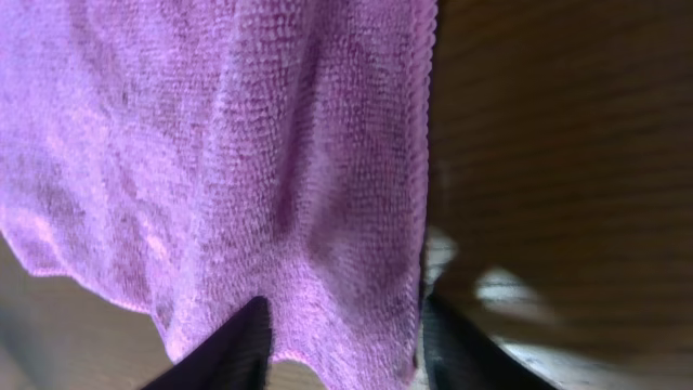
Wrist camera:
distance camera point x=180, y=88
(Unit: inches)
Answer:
about 4.4 in
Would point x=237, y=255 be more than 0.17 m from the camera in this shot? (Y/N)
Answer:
N
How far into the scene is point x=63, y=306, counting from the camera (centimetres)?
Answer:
about 24.1 cm
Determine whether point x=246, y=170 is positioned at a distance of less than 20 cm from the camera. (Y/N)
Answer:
Y
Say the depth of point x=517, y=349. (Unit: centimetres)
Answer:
about 8.8 cm
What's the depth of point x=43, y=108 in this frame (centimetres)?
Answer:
about 15.7 cm
